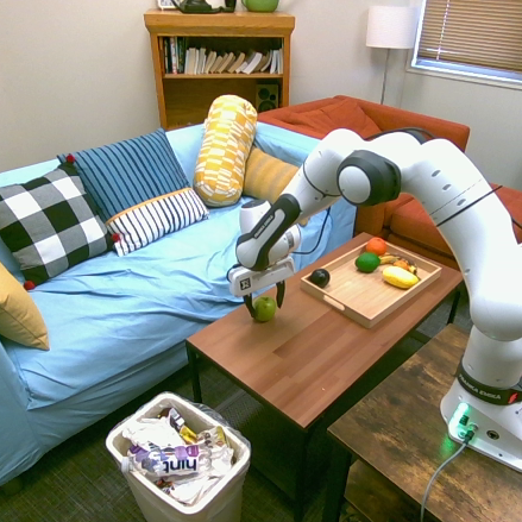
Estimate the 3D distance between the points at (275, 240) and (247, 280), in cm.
26.0
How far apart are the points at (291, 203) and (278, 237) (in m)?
0.092
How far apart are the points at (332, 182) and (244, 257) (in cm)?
29.9
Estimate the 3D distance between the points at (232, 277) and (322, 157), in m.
0.468
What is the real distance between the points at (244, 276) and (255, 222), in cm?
16.1
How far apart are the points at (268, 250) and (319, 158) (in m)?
0.251
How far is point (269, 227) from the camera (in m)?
1.072
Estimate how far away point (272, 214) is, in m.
1.052
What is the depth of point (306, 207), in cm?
101.8
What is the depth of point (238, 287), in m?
1.305
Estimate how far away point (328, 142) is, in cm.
94.2
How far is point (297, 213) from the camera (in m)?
1.021
